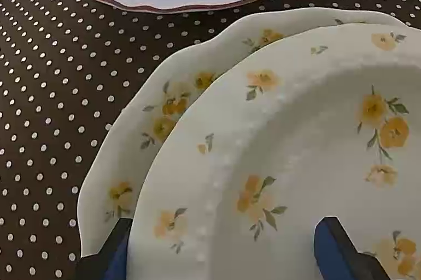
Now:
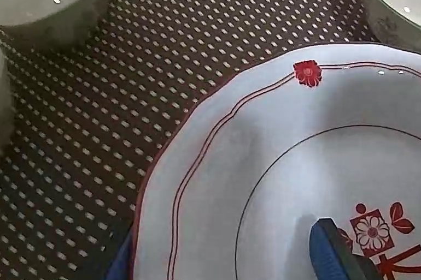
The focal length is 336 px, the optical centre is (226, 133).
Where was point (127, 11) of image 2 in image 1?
out of view
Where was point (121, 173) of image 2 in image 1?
[40, 73]
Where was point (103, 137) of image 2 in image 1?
[37, 38]
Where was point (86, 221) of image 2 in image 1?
out of view
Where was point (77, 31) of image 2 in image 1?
out of view
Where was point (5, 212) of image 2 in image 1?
out of view
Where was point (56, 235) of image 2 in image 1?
out of view
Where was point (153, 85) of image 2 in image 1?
out of view
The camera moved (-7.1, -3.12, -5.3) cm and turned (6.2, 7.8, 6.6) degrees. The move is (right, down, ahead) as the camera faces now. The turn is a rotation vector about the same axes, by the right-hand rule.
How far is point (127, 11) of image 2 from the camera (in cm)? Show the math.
Match in image 1: out of view, so can't triangulate
Depth ≈ 31.8 cm
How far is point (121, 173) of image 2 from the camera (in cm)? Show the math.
Match in image 1: (40, 73)
Lens distortion: too large to triangulate
Depth ≈ 22.3 cm
